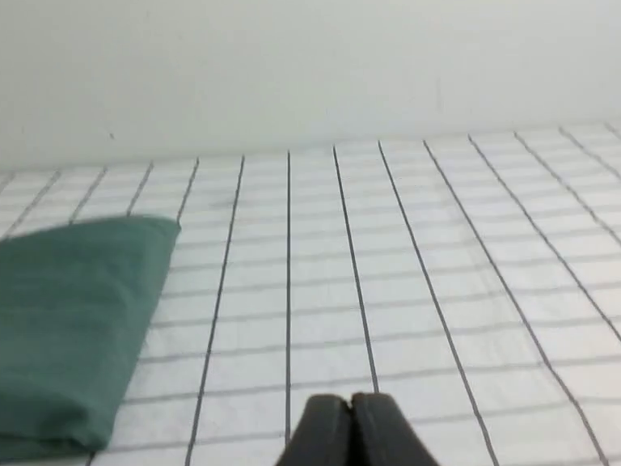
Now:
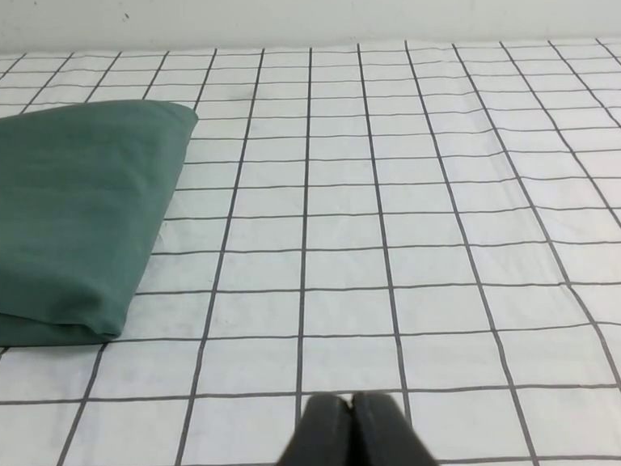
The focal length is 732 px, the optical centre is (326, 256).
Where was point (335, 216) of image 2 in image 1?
[317, 311]
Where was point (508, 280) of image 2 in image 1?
[488, 363]
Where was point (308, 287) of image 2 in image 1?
[293, 383]
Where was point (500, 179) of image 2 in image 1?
[476, 265]
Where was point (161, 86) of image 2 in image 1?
[145, 198]
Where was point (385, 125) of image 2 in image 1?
[362, 220]
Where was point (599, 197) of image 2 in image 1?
[571, 277]
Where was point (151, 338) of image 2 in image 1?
[139, 446]
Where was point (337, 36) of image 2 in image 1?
[314, 139]
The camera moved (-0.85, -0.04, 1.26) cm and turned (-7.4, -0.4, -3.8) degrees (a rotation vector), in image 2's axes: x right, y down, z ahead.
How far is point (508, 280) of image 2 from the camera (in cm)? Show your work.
In image 1: (488, 363)
Lens distortion: small
Corrected for the turn = (488, 363) rotated by (7.4, 0.4, 3.8) degrees = (487, 278)
Disparity in x = 487 - 508 = -21 px
Pixels from centre = 487 - 326 = 161 px
Depth = (focal length * move right - pixels from centre * move ahead) / disparity = (732 * (-0.85) - 161 * 1.26) / (-21) = (-622.2 - 202.86) / (-21) = -825.06 / (-21) = 39.3 cm
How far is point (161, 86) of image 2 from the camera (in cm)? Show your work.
In image 1: (145, 198)
Lens distortion: small
Corrected for the turn = (145, 198) rotated by (7.4, 0.4, 3.8) degrees = (154, 90)
Disparity in x = 154 - 161 = -7 px, too small to triangulate
Depth: about 66.0 cm
